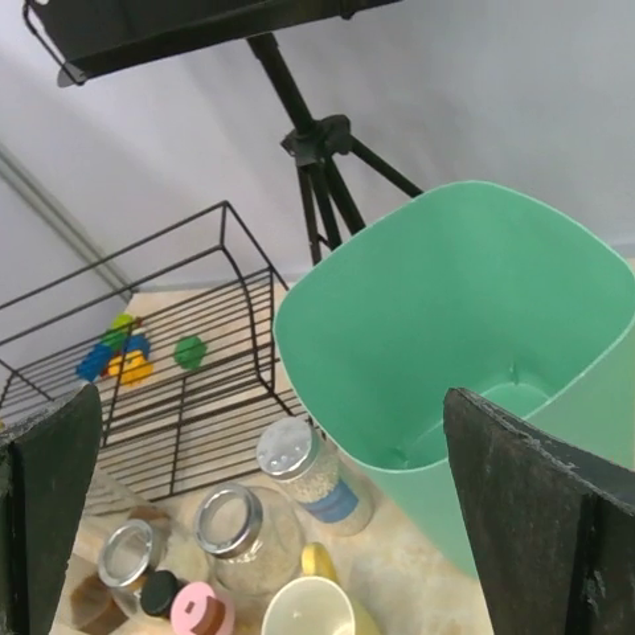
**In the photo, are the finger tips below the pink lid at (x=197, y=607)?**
No.

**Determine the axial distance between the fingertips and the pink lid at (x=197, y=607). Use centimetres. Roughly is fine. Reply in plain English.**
Depth-wise, along the approach, the pink lid at (x=197, y=607) lies in front of the fingers by 5 centimetres.

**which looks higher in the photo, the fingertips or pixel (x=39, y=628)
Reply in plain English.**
The fingertips are higher in the photo.

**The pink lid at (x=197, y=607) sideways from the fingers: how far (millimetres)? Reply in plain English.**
Seen from the wrist camera, the pink lid at (x=197, y=607) is offset from the fingertips by 72 millimetres to the left.

